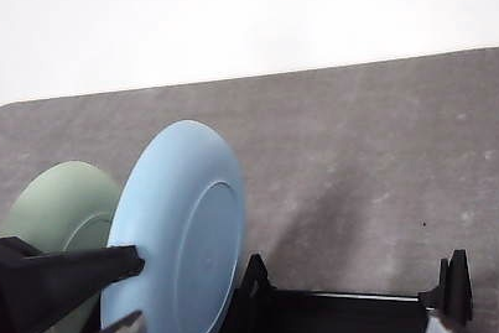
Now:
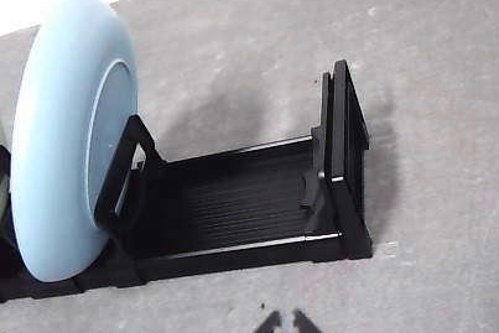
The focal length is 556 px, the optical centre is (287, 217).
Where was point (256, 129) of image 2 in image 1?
[362, 265]
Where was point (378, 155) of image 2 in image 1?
[480, 330]
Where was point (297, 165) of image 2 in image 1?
[399, 322]
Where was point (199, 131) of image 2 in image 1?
[306, 252]
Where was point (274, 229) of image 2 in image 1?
out of view
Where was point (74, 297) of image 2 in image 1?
out of view
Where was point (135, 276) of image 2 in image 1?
out of view
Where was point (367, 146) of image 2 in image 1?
[470, 318]
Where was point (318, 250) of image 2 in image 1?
out of view
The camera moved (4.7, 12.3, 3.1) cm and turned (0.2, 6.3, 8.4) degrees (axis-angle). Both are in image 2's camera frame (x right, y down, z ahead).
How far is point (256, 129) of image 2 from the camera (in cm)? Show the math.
Match in image 1: (362, 265)
Lens distortion: small
With the camera's turn undone = (362, 265) rotated by (-0.2, -6.3, -8.4) degrees = (307, 260)
Parallax in y = 260 - 129 = 131 px
Pixels from centre = 260 - 217 = 43 px
Depth = (focal length × move down - pixels from centre × move ahead) / parallax = (556 × 12.3 - 43 × 3.1) / 131 = (6838.8 - 133.3) / 131 = 6705.5 / 131 = 51.2 cm
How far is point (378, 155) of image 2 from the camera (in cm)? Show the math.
Match in image 1: (480, 330)
Lens distortion: small
With the camera's turn undone = (480, 330) rotated by (-0.2, -6.3, -8.4) degrees = (428, 304)
Parallax in y = 304 - 155 = 149 px
Pixels from centre = 304 - 217 = 87 px
Depth = (focal length × move down - pixels from centre × move ahead) / parallax = (556 × 12.3 - 87 × 3.1) / 149 = (6838.8 - 269.7) / 149 = 6569.1 / 149 = 44.1 cm
